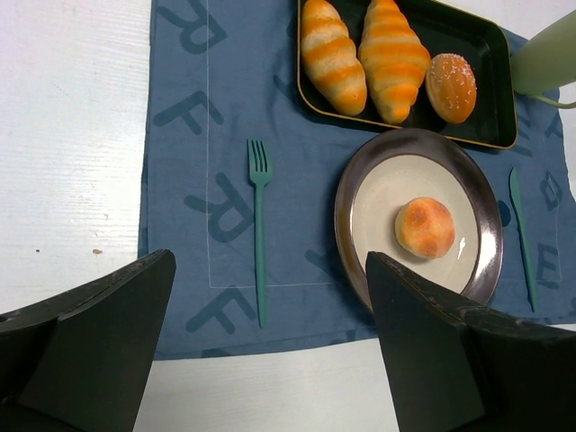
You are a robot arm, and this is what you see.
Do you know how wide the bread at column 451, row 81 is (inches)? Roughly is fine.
About 2 in, judging by the image.

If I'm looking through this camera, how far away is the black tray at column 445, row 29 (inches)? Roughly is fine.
Estimated at 18 in.

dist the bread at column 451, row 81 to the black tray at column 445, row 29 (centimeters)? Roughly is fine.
Around 12 cm, point to point.

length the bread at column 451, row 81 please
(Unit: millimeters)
Around 78 mm long.

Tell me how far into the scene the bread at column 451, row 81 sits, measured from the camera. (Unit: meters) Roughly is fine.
About 0.40 m.

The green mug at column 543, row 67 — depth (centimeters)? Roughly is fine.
45 cm or so.

